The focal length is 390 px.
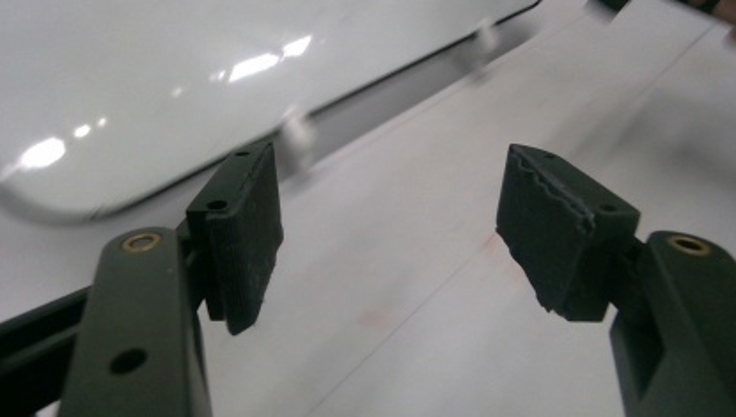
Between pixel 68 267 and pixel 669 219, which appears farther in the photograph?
pixel 669 219

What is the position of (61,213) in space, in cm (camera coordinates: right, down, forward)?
(-11.6, 0.2, 14.3)

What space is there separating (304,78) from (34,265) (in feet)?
0.489

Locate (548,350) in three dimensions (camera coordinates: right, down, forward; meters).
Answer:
(0.084, 0.066, 0.177)

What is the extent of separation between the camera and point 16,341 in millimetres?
63

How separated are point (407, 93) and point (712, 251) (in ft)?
0.725

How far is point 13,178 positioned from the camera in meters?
0.135

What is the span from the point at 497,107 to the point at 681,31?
277 millimetres

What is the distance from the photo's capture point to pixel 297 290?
6.94 inches

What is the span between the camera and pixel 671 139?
28.5cm

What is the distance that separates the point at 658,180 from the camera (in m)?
0.256

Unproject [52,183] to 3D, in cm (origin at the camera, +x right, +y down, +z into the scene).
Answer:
(-11.8, -0.9, 14.1)

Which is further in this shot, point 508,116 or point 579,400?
point 508,116

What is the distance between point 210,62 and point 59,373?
5.74 inches

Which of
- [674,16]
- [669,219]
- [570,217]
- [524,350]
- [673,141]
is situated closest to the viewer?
[570,217]

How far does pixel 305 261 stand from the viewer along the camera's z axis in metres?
0.185

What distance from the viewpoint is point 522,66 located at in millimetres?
312

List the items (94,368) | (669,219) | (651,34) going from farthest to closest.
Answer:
(651,34) > (669,219) > (94,368)

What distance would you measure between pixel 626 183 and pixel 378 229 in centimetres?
17.2

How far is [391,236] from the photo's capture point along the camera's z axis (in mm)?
200

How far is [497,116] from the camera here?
10.67 inches

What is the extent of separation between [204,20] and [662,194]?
28.7 cm

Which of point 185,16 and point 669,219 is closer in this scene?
point 185,16
